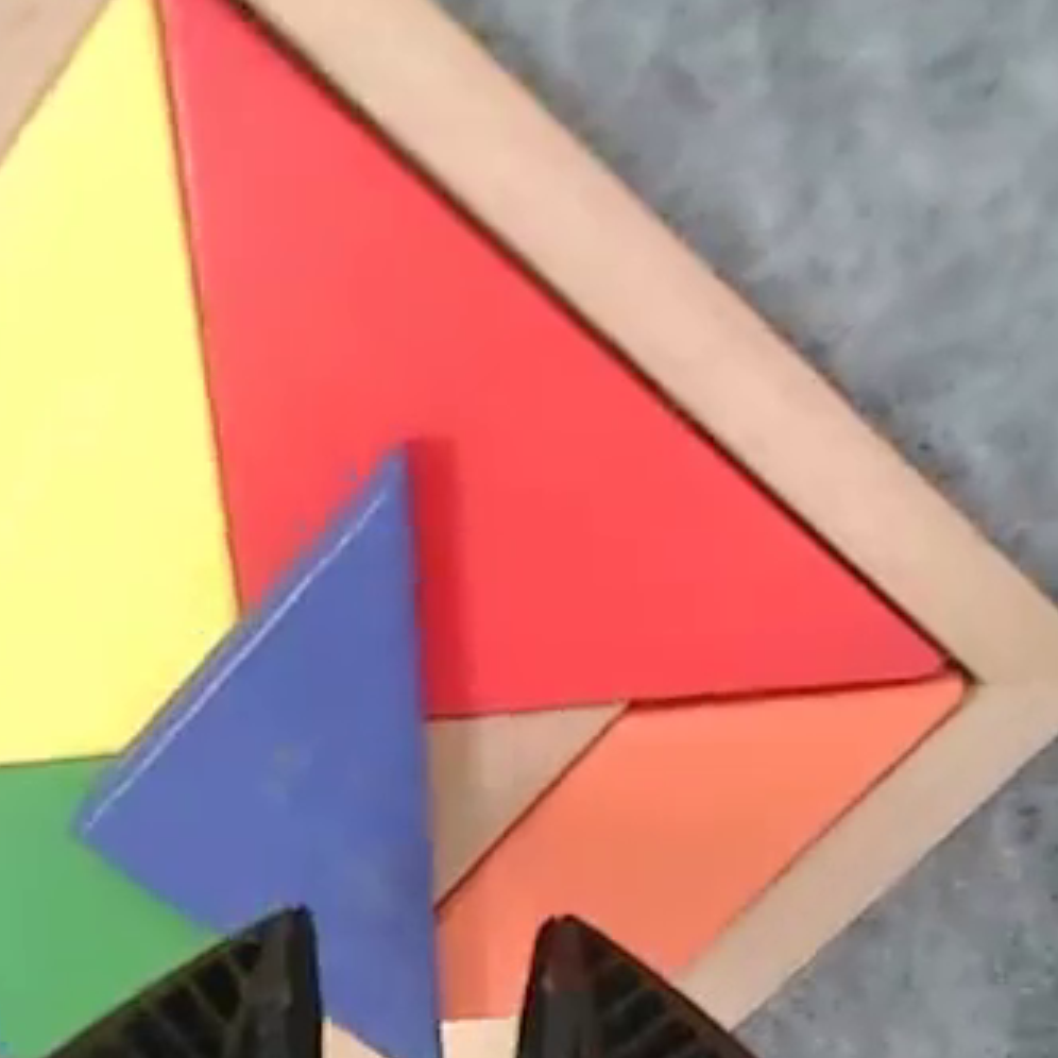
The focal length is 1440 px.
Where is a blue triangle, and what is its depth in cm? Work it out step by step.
Location: (269, 791)
Edges: (95, 790), (426, 772)
Size in the image = √((426 − 95)² + (790 − 772)²) = 331 px
Actual size ≈ 3.4 cm
Depth = focal length × actual size ÷ size in the image = 1440 × 3.4 ÷ 331 = 14.8 cm
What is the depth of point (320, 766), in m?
0.147
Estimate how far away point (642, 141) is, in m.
0.132
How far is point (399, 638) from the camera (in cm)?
14.1
